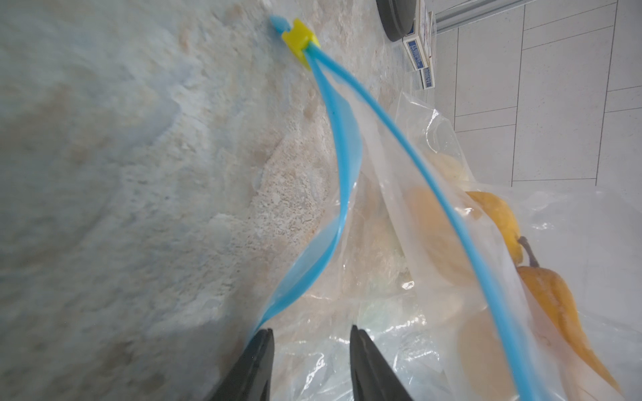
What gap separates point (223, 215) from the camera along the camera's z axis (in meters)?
0.079

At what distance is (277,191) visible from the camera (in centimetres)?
10.1

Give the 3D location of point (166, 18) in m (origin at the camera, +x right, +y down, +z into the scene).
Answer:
(-0.041, -0.051, 0.064)

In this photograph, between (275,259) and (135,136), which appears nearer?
(135,136)

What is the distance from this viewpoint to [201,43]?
0.072 meters

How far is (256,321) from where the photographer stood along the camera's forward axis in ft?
0.301

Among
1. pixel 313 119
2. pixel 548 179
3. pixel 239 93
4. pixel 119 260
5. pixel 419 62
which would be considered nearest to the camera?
pixel 119 260

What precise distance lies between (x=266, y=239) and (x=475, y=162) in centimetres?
64.3

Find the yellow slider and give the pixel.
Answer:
(298, 40)

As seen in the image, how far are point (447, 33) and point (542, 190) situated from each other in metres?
0.419

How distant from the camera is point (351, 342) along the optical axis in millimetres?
87

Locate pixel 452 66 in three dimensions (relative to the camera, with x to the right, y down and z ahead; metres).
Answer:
(0.355, -0.338, 0.564)

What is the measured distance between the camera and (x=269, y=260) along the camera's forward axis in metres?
0.098

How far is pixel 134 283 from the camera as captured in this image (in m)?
0.059

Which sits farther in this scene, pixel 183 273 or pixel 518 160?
pixel 518 160

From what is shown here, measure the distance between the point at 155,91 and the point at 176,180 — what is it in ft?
0.076

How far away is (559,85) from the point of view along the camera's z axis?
46.8cm

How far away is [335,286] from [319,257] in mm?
29
